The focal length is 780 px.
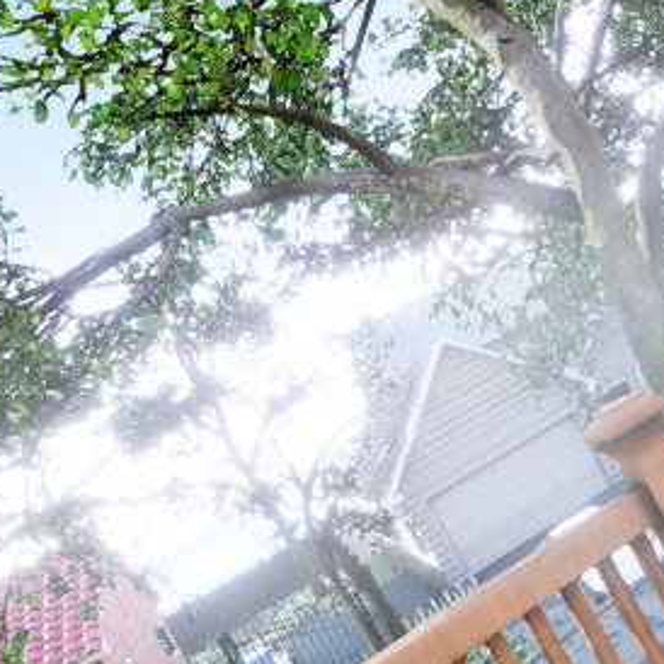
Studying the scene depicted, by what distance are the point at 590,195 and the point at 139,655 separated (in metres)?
24.8

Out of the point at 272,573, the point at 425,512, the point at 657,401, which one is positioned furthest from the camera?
the point at 272,573

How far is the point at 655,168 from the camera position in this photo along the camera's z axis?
23.4 feet

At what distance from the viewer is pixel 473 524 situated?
20.9 metres

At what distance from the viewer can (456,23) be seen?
7533 mm

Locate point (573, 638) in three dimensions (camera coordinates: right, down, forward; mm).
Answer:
(4734, 6039, 14314)

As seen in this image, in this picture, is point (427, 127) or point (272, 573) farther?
point (272, 573)

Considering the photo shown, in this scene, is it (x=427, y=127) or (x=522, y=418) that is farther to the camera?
(x=522, y=418)

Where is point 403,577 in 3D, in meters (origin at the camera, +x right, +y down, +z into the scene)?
(2.83, 9.20, 28.60)

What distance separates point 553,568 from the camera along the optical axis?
1332 millimetres

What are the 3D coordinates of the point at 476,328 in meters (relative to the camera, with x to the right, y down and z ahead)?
(5.91, -0.09, 30.47)

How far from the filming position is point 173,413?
839 inches

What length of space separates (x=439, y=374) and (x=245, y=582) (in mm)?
23228

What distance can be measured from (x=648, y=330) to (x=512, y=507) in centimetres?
1555

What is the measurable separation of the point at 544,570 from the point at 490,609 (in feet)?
0.39

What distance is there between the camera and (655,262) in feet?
22.6

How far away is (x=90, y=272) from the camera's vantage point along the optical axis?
936cm

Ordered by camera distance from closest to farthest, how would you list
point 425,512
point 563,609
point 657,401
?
point 657,401 < point 563,609 < point 425,512

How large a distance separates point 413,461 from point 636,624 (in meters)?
20.0

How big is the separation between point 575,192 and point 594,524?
6.08 m

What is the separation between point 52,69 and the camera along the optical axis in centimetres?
652

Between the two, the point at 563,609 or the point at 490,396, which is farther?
the point at 490,396

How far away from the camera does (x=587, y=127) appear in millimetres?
6889
